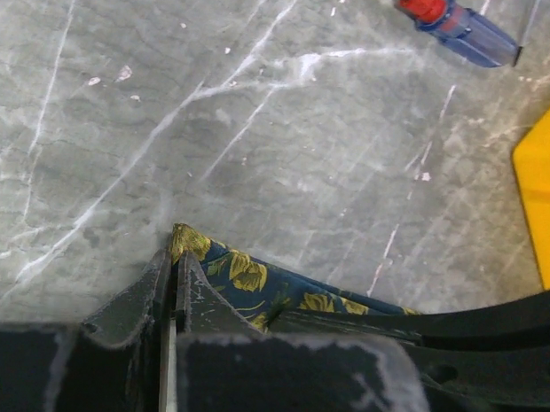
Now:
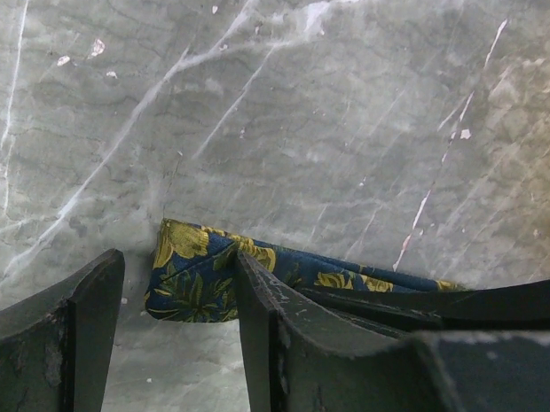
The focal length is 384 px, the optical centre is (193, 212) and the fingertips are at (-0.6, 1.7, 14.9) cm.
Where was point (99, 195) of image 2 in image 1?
[114, 208]
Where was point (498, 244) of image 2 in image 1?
[453, 277]
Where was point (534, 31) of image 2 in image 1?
[476, 95]
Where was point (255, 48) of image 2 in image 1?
[258, 86]
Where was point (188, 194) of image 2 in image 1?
[194, 213]
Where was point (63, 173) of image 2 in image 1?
[83, 184]
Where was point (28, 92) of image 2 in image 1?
[59, 106]
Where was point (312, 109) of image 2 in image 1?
[304, 144]
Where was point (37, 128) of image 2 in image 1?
[64, 141]
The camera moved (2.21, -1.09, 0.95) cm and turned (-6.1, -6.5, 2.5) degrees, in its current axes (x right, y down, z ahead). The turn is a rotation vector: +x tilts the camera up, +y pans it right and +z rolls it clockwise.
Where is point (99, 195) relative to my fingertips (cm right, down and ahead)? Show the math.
Match in image 1: (114, 208)
Lens distortion: small
With the camera's turn undone = (114, 208) rotated by (6.1, 6.5, -2.5) degrees = (157, 170)
Shift in x = 157 − 99 = 58 px
Pixels from centre = 157 − 193 = -36 px
Depth = (focal length × move right − pixels from centre × move ahead) ÷ shift = (384 × 2.21 − (-36) × 0.95) ÷ 58 = (848.64 − (-34.2)) ÷ 58 = 882.84 ÷ 58 = 15.2 cm
Right of the camera = (x − centre x) × depth ÷ focal length = (99 − 193) × 15.2 ÷ 384 = -3.7 cm
Down from the camera = (y − centre y) × depth ÷ focal length = (195 − 212) × 15.2 ÷ 384 = -0.7 cm
Offset = (right, down, depth) − fingertips = (-3.7, -0.7, 15.2) − (-0.6, 1.7, 14.9) = (-3.1, -2.4, 0.3) cm
Between the fingers? no
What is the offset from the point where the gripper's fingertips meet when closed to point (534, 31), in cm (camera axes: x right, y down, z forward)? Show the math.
Match in image 1: (476, 95)
Lens distortion: small
With the camera's turn undone = (476, 95) rotated by (6.1, 6.5, -2.5) degrees = (557, 19)
Shift in x = 557 − 534 = 23 px
Pixels from centre = 557 − 193 = 364 px
Depth = (focal length × move right − pixels from centre × move ahead) ÷ shift = (384 × 2.21 − 364 × 0.95) ÷ 23 = (848.64 − 345.8) ÷ 23 = 502.84 ÷ 23 = 21.9 cm
Right of the camera ≈ 19.7 cm
Down from the camera ≈ -10.5 cm
Offset = (right, down, depth) − fingertips = (19.7, -10.5, 21.9) − (-0.6, 1.7, 14.9) = (20.3, -12.2, 7.0) cm
Between the fingers? no
